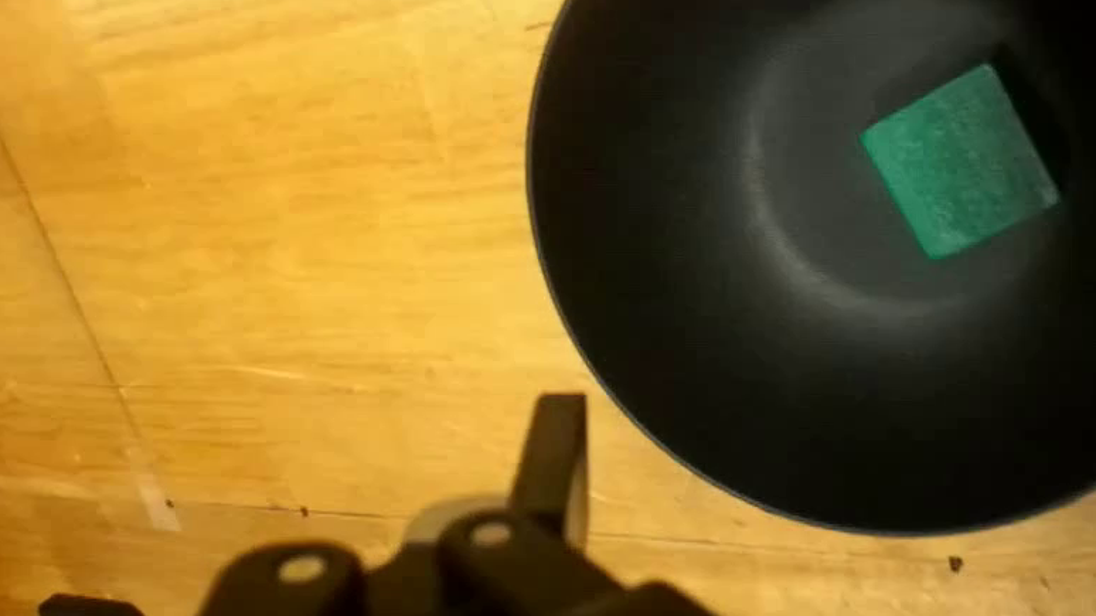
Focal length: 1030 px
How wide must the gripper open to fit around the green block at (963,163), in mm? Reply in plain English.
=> To fit around the green block at (963,163), the fingers should spread 44 mm.
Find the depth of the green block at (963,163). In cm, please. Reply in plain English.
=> The distance between the lens and the green block at (963,163) is 28.1 cm.
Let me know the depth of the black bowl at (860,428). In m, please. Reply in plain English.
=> Along the camera's viewing axis, the black bowl at (860,428) is 0.295 m out.
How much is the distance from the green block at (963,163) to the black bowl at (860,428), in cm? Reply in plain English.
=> The distance separating the green block at (963,163) and the black bowl at (860,428) is roughly 7.9 cm.
